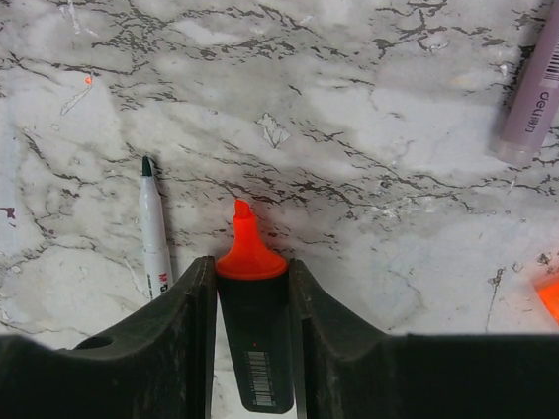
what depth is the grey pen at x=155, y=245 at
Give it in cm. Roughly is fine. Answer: 15cm
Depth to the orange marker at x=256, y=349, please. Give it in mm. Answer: 150mm
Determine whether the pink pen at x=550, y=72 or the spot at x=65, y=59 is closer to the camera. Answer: the pink pen at x=550, y=72
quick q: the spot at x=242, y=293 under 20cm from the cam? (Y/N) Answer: Y
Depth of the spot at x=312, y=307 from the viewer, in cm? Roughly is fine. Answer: 9cm
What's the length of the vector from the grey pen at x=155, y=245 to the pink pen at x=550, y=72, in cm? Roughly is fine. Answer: 14cm
